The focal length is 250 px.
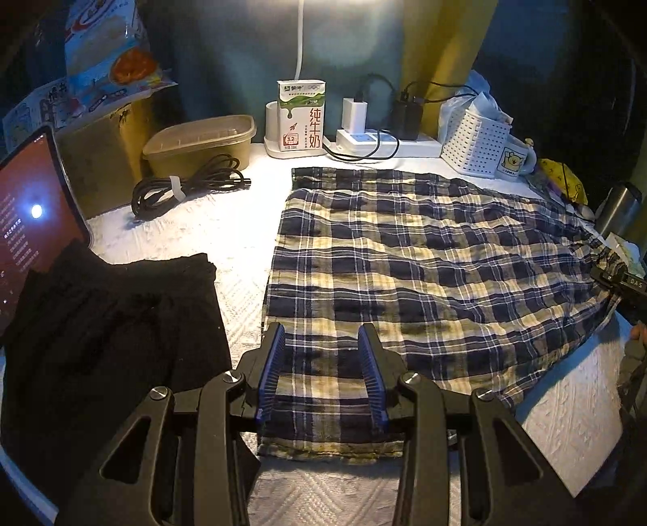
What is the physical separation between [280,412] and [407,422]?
8.7 cm

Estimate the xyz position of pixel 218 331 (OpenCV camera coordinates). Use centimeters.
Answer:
(-7.2, 3.9, 15.3)

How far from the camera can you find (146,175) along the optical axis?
25.0 cm

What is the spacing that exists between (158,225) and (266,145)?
19.4 cm

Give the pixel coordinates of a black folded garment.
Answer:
(109, 324)

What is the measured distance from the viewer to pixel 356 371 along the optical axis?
14.6 cm

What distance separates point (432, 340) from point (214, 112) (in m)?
0.393

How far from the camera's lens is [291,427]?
120mm

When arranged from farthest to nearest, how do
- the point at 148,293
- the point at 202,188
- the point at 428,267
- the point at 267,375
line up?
the point at 202,188
the point at 428,267
the point at 148,293
the point at 267,375

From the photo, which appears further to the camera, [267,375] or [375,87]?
[375,87]

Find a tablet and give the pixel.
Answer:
[28,227]

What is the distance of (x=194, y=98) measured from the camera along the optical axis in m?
0.258

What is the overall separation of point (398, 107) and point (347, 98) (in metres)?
0.081

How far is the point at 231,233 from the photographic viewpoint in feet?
0.741

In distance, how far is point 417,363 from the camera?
0.480ft

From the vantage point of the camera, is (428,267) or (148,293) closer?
(148,293)

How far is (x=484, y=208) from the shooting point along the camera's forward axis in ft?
0.801

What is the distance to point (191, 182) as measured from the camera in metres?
0.247

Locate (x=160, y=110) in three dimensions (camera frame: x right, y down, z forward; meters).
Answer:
(-0.255, -0.254, 0.257)

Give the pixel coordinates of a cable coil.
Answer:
(186,190)

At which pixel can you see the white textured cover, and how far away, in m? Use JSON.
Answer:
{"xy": [227, 227], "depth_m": 0.231}
